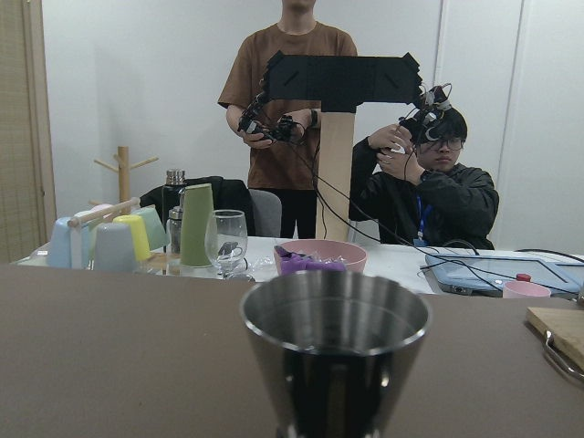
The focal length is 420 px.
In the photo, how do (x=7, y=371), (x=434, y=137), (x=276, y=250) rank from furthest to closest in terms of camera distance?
(x=434, y=137) > (x=276, y=250) > (x=7, y=371)

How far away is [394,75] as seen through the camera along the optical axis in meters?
1.158

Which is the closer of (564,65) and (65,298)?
(65,298)

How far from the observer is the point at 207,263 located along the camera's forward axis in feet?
2.629

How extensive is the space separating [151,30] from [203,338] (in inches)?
95.61

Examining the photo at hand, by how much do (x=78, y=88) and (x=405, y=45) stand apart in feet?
6.354

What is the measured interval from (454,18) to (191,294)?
2345mm

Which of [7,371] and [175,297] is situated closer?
[7,371]

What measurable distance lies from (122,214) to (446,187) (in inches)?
36.94

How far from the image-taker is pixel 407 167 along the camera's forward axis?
132.9 cm

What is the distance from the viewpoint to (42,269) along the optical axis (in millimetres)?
695

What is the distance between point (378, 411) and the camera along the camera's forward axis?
230 millimetres

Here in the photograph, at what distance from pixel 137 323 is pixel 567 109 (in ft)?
8.729

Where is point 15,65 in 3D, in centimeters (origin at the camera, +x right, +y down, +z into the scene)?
(-109.9, -62.1, 167.7)

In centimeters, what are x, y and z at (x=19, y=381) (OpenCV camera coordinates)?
(-25.7, 15.1, 39.7)

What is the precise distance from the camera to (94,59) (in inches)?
98.40

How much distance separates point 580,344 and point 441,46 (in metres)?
2.257

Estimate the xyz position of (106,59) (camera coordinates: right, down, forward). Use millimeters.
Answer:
(-1098, -953, 2497)

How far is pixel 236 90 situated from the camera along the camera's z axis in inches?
68.22

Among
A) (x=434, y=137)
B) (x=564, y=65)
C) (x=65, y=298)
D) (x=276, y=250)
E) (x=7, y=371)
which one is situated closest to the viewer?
(x=7, y=371)

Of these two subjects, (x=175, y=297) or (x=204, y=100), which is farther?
(x=204, y=100)

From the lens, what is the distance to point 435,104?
122.3 cm

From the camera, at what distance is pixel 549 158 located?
2.444 m
